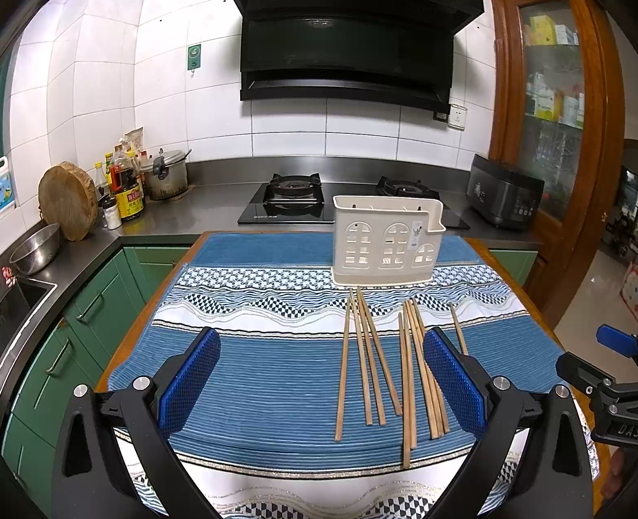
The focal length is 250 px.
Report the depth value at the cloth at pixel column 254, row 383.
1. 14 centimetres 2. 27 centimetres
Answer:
2
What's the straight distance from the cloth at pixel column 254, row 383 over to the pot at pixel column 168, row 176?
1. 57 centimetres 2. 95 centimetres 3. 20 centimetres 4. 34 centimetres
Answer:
2
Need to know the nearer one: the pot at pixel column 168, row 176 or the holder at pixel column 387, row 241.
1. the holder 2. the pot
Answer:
1
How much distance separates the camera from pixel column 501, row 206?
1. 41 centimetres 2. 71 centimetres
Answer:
2
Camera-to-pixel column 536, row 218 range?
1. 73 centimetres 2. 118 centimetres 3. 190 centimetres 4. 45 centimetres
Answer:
1
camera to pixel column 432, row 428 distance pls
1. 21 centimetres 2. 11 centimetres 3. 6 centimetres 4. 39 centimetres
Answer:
1
